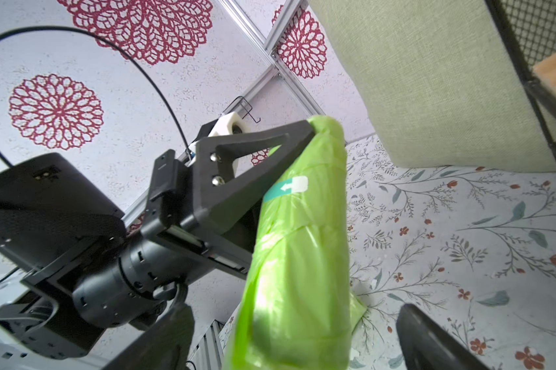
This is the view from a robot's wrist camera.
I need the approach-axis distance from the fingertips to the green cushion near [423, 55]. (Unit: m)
0.251 metres.
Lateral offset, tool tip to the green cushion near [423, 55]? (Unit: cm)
Right 15.6 centimetres.
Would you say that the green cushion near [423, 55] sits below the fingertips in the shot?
No.
